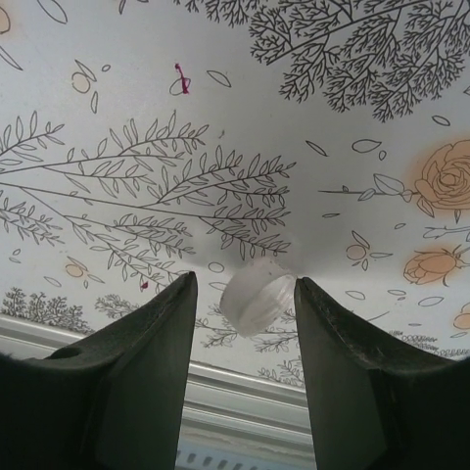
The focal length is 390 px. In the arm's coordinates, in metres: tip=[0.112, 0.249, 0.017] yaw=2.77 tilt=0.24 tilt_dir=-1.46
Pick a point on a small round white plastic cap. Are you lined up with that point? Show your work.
Small round white plastic cap: at (257, 296)
Spot straight below the gripper: (244, 282)
Offset right in the image ≈ 0.006 m
Offset up in the image ≈ -0.001 m
Image right, in the arm's axes = (cos(yaw), sin(yaw)) = (cos(2.77), sin(2.77)) = (-0.932, 0.363)
Image up, in the arm's axes = (-sin(yaw), cos(yaw)) = (-0.363, -0.932)
Move = offset right × image right + offset up × image up = 0.006 × (-0.932, 0.363) + (-0.001) × (-0.363, -0.932) = (-0.005, 0.003) m
New position = tip + move = (0.112, 0.249) + (-0.005, 0.003) = (0.107, 0.252) m
Length of the move = √((-0.005)² + 0.003²) = 0.006 m
Lined up (within 0.02 m)? 0.006 < 0.02, so yes
